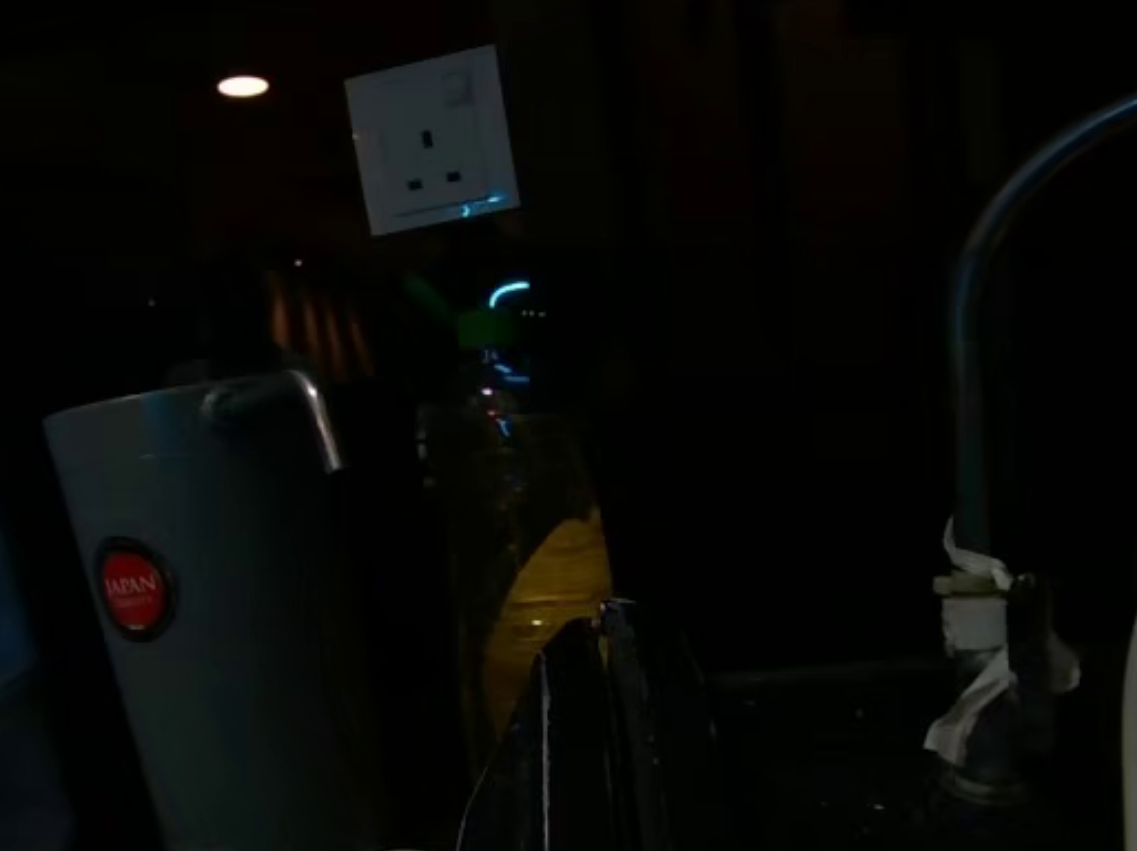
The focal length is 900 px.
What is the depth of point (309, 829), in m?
0.411
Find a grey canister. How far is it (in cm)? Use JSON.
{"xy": [198, 486], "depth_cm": 38.1}
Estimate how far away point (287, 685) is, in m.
0.402
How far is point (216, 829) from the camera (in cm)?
40.4
